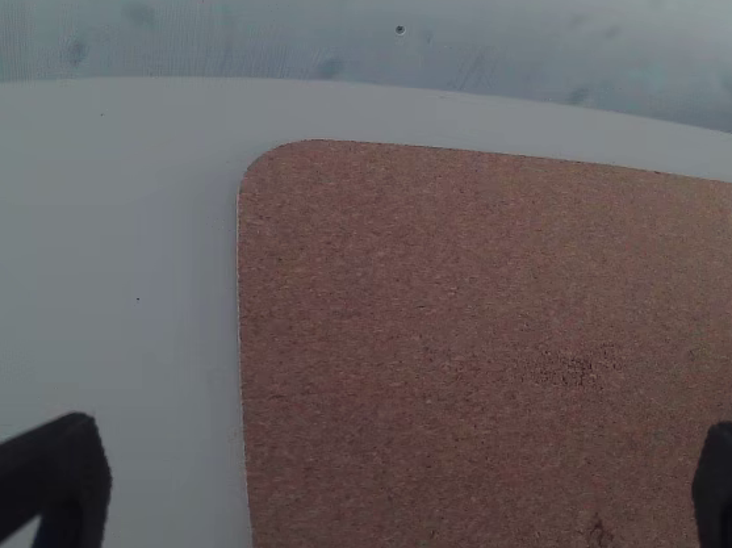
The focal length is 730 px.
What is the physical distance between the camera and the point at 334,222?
11.60 inches

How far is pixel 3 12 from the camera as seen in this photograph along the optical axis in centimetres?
55.1

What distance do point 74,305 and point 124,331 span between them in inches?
0.93

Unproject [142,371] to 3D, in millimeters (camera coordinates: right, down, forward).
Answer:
(-79, 33, 241)

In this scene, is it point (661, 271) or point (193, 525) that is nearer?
point (193, 525)

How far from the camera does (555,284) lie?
299 millimetres

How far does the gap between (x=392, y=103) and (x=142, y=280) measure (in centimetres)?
15.9

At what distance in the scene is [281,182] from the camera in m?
0.303

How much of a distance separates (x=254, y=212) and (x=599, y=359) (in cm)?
15.2

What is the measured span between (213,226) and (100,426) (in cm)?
9.6

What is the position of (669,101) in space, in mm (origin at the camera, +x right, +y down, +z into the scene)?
(350, -203, 760)

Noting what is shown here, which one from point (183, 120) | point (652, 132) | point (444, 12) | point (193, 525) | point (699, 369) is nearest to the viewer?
point (193, 525)

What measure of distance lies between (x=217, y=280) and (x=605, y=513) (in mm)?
168

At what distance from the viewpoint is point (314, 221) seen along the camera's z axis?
0.293m

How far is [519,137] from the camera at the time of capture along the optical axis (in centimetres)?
35.7

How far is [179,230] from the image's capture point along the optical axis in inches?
11.04

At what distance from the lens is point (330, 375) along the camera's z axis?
0.254 m

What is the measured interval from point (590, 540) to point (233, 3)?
1.772 ft

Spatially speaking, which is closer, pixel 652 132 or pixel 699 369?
pixel 699 369

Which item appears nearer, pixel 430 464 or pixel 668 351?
pixel 430 464

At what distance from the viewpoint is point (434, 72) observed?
702 millimetres

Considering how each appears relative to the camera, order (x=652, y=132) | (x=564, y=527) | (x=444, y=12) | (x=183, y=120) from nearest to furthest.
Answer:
(x=564, y=527)
(x=183, y=120)
(x=652, y=132)
(x=444, y=12)

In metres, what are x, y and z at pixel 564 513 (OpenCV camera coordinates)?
(0.069, 0.085, 0.237)
